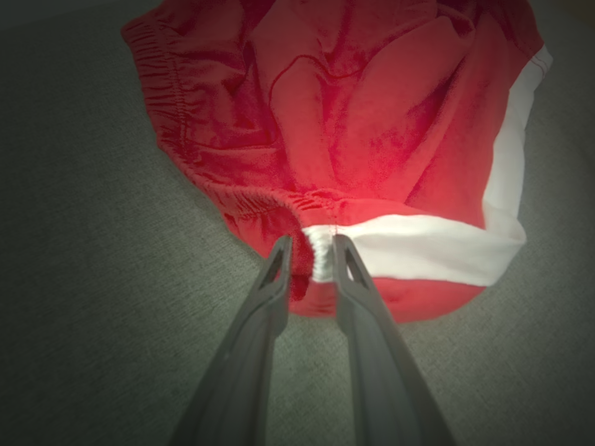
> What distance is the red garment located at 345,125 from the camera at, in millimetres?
157 millimetres
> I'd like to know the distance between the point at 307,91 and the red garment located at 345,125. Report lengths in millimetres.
25 millimetres
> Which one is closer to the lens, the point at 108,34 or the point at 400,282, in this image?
the point at 400,282
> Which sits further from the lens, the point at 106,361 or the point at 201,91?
the point at 201,91
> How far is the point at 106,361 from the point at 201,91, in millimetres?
133 millimetres
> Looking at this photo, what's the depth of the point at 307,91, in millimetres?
150 millimetres
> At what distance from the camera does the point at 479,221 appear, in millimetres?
149 millimetres
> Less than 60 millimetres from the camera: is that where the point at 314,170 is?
no
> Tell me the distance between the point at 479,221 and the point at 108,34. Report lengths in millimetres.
285 millimetres
